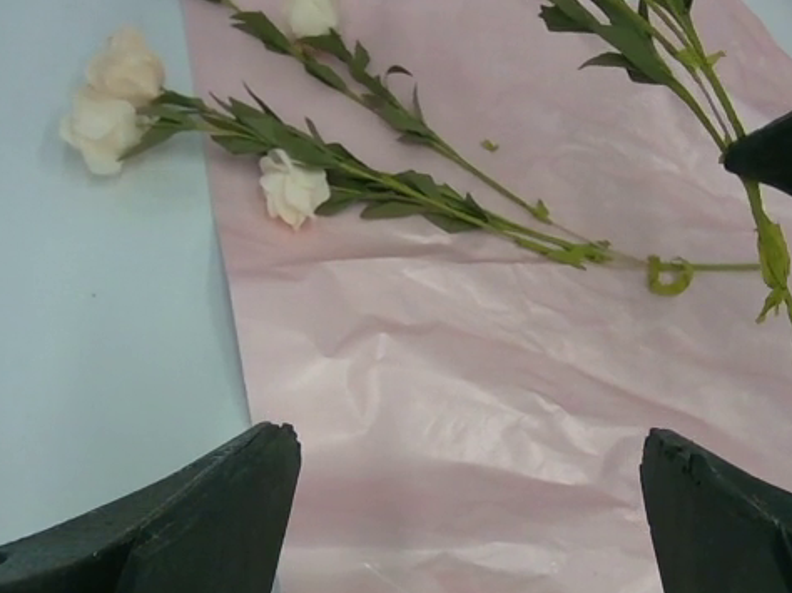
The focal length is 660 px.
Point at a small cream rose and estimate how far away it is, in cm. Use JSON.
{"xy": [296, 189], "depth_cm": 38.5}
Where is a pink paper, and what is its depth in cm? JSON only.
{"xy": [470, 386], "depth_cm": 38.5}
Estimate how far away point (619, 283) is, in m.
0.454
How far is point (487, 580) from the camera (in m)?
0.336
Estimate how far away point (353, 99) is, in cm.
45.0
